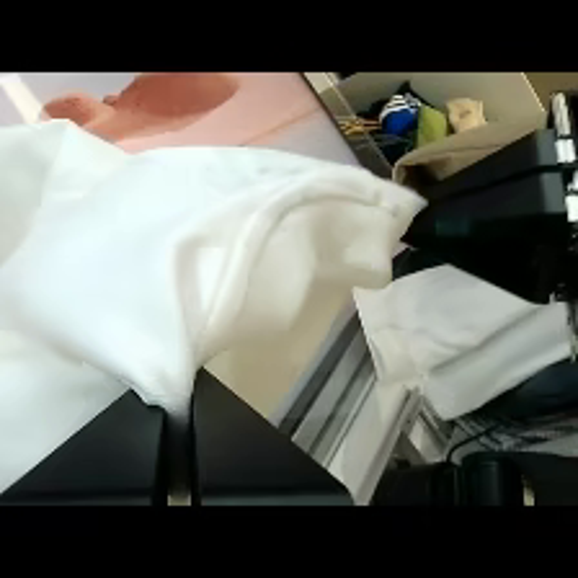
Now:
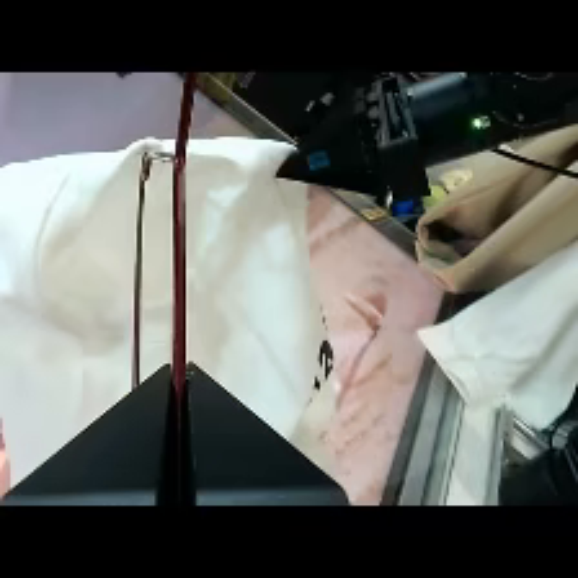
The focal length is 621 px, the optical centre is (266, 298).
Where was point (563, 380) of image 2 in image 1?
[490, 378]
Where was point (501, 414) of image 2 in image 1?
[411, 397]
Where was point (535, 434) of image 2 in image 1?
[439, 426]
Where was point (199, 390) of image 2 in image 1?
on the gripper
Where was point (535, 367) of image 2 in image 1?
[465, 356]
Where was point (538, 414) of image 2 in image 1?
[450, 404]
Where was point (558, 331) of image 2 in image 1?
[503, 326]
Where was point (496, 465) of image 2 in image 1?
[384, 456]
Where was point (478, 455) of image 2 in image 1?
[369, 439]
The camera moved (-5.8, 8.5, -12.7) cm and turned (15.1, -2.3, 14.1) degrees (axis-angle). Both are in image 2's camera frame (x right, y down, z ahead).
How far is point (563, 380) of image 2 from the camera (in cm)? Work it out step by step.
Match in image 1: (490, 378)
Lens distortion: small
Without the rotation = (490, 378) rotated by (-15.1, 2.3, -14.1) degrees = (568, 488)
Disparity in y = 488 - 380 = 108 px
Pixels from centre = 488 - 298 = 190 px
Depth = (focal length * move down - pixels from centre * move ahead) / disparity = (621 * 8.5 - 190 * (-12.7)) / 108 = (5278.5 - (-2413)) / 108 = 7691.5 / 108 = 71.2 cm
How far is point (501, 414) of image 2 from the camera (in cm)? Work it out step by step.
Match in image 1: (411, 397)
Lens distortion: small
Without the rotation = (411, 397) rotated by (-15.1, 2.3, -14.1) degrees = (492, 530)
Disparity in y = 530 - 414 = 116 px
Pixels from centre = 530 - 298 = 232 px
Depth = (focal length * move down - pixels from centre * move ahead) / disparity = (621 * 8.5 - 232 * (-12.7)) / 116 = (5278.5 - (-2946.4)) / 116 = 8224.9 / 116 = 70.9 cm
